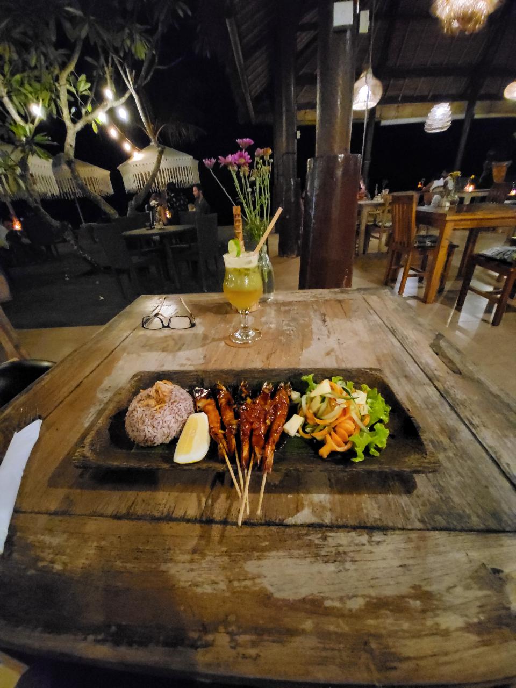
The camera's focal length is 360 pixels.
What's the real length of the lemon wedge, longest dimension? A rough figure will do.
6 cm
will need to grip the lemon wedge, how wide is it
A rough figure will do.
4 cm
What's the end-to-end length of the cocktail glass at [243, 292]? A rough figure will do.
18 cm
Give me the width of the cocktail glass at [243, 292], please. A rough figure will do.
8 cm
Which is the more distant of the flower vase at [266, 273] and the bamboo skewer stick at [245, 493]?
the flower vase
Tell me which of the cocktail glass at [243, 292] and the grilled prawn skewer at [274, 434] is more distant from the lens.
the cocktail glass
